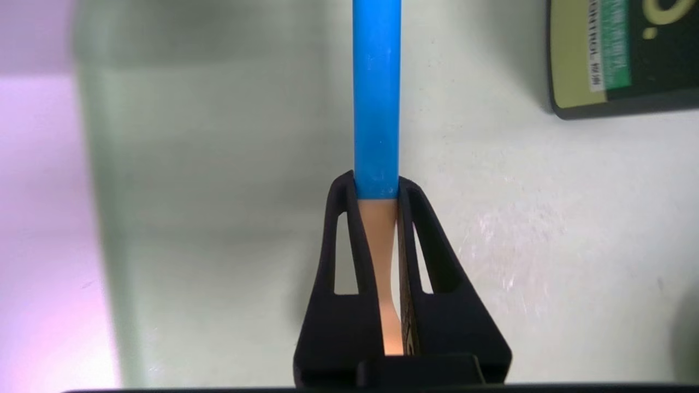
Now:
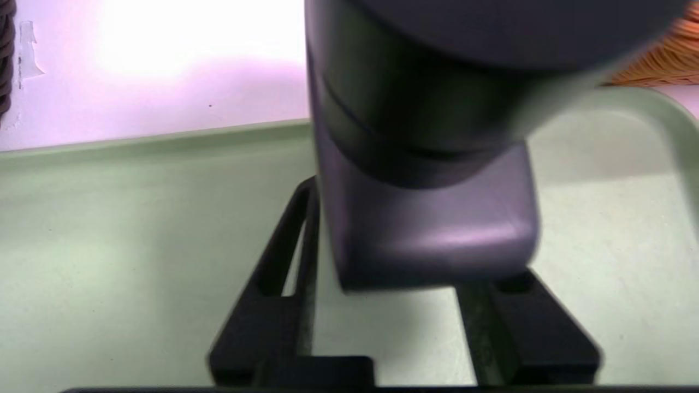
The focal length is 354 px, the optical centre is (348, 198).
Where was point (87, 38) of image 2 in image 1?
out of view
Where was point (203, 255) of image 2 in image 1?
[412, 83]
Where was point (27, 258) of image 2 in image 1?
[251, 69]
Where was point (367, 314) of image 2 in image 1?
[554, 154]
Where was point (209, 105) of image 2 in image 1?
out of view
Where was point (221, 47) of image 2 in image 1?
out of view
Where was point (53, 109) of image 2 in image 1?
out of view
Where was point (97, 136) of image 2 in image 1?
out of view
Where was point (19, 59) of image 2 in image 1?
out of view
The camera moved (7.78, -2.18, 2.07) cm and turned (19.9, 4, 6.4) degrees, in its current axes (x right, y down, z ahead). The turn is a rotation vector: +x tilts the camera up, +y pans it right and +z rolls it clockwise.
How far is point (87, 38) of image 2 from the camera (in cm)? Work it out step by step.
In image 1: out of view, so can't triangulate
Depth ≈ 17.7 cm
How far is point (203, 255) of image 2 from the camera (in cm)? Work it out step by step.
In image 1: (412, 83)
Lens distortion: small
Without the rotation = (412, 83) rotated by (-19.9, -4, -6.4) degrees = (378, 205)
Shift in x = 378 − 203 = 175 px
Pixels from centre = 378 − 348 = 30 px
Depth = (focal length × move right − pixels from centre × move ahead) ÷ shift = (354 × 7.78 − 30 × 2.07) ÷ 175 = (2754.12 − 62.1) ÷ 175 = 2692.02 ÷ 175 = 15.4 cm
